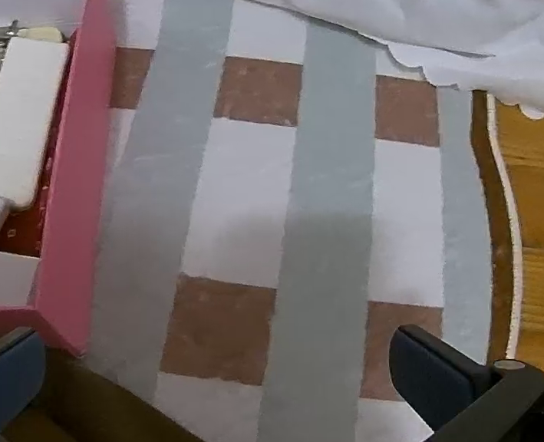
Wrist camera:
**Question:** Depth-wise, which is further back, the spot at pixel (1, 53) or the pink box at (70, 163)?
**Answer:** As for the spot at pixel (1, 53) and the pink box at (70, 163), the farther away is the spot at pixel (1, 53).

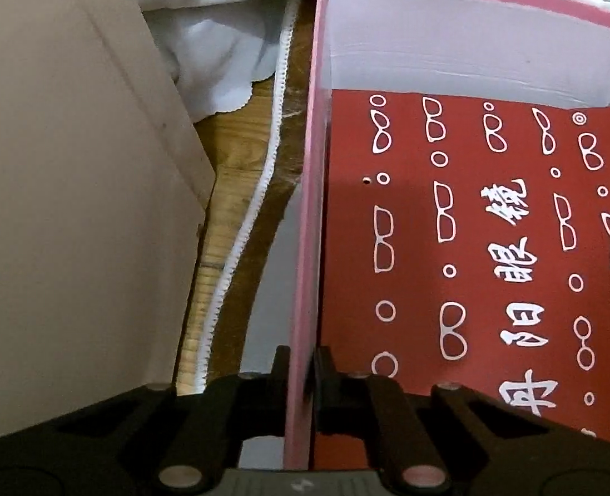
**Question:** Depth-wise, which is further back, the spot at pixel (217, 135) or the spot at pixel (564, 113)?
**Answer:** As for the spot at pixel (217, 135) and the spot at pixel (564, 113), the farther away is the spot at pixel (217, 135).

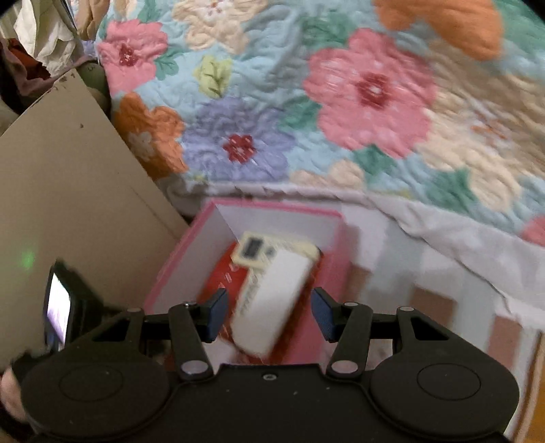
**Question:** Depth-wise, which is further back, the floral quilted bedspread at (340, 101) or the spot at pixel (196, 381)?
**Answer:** As for the floral quilted bedspread at (340, 101) and the spot at pixel (196, 381), the farther away is the floral quilted bedspread at (340, 101).

